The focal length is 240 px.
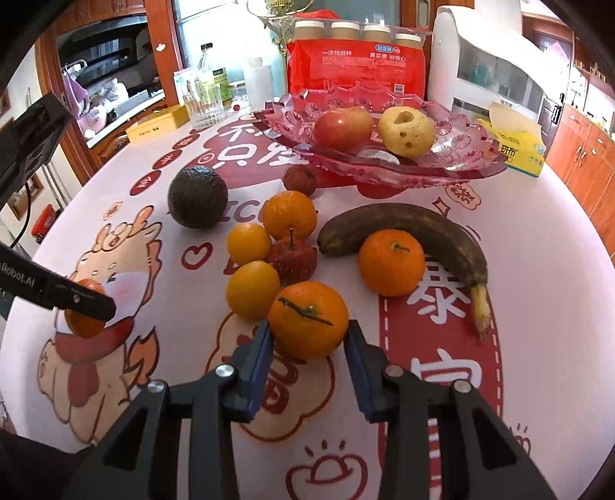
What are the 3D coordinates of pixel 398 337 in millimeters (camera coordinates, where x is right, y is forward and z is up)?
(57, 137, -46)

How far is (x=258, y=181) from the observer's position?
9.62 inches

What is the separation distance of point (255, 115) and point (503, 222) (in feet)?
0.973

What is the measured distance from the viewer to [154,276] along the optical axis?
6.86 inches

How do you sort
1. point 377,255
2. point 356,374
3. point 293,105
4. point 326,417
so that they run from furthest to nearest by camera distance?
point 293,105 → point 377,255 → point 326,417 → point 356,374

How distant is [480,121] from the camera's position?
288 mm

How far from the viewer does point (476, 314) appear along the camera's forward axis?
0.421ft

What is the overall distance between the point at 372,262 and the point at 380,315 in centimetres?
3.7

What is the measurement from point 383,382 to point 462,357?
92mm

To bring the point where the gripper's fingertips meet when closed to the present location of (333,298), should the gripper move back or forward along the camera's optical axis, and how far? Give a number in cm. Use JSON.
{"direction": "back", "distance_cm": 2.0}

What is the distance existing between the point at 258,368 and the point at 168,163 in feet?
1.211

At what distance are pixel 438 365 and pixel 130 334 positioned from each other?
0.226m

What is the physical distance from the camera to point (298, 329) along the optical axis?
101mm

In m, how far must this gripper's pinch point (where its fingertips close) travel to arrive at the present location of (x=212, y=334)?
0.068

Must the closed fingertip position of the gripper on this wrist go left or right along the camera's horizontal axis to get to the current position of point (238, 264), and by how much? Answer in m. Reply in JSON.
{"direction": "left", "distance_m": 0.051}

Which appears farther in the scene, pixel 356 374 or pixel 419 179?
pixel 419 179

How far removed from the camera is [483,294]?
0.131 m

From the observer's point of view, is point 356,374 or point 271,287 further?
point 271,287

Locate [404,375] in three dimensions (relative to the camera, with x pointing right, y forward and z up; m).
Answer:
(0.034, 0.073, -0.040)

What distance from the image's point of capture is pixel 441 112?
0.801 ft

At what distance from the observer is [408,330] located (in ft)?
0.456

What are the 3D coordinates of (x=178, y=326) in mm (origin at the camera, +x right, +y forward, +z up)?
(-93, 147, -45)

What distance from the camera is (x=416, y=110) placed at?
0.219 metres

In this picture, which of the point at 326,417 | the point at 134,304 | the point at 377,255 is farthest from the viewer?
the point at 134,304

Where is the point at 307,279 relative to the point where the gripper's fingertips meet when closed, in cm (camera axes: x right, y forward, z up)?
(-0.2, 2.8, 2.7)

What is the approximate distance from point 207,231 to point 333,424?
0.609 ft

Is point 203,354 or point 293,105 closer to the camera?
point 203,354
